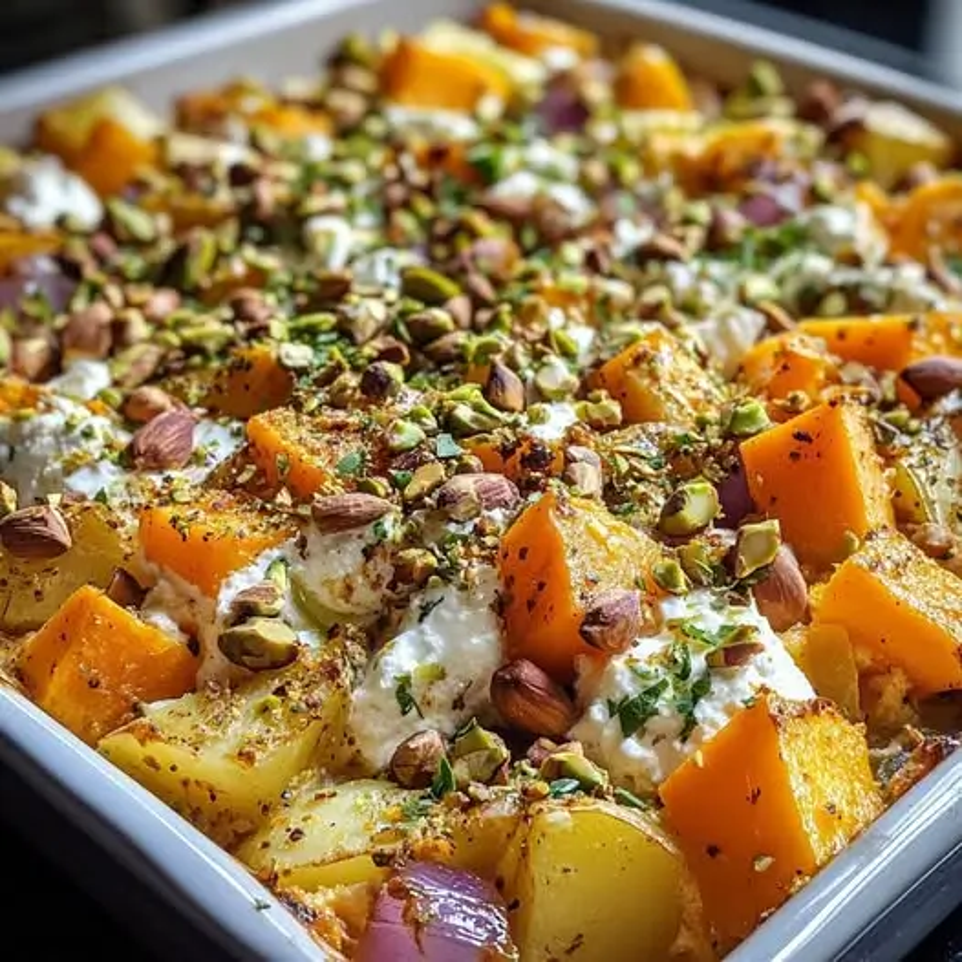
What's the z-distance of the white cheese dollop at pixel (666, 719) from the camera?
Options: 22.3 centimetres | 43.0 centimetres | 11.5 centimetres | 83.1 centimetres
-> 43.0 centimetres
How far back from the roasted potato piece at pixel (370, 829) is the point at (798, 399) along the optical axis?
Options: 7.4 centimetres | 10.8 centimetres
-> 7.4 centimetres
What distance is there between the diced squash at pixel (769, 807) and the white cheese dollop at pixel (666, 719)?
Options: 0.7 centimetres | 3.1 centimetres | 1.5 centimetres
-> 3.1 centimetres
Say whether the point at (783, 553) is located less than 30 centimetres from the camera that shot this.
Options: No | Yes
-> No
